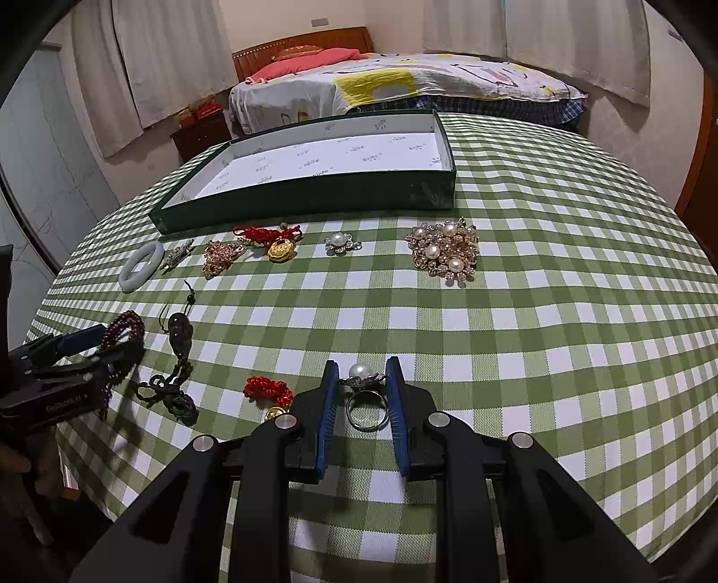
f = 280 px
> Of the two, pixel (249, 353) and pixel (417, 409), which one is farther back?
Farther: pixel (249, 353)
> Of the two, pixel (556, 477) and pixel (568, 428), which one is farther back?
Farther: pixel (568, 428)
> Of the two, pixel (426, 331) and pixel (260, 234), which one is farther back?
Farther: pixel (260, 234)
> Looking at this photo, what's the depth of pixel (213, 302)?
180 mm, roughly.
